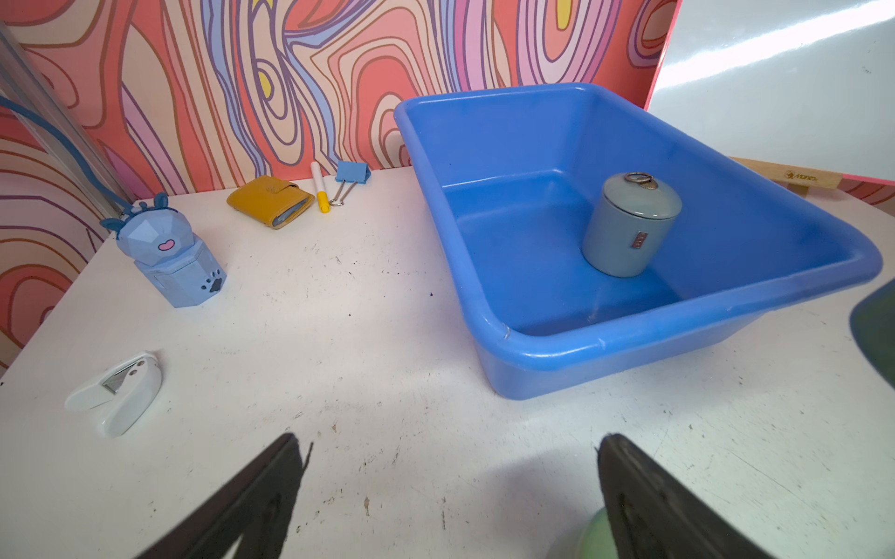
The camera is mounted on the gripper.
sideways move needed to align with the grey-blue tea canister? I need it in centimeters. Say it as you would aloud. right by nineteen centimetres
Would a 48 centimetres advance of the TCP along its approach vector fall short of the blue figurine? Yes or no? no
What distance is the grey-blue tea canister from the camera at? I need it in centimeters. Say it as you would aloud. thirty-two centimetres
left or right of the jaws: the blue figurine left
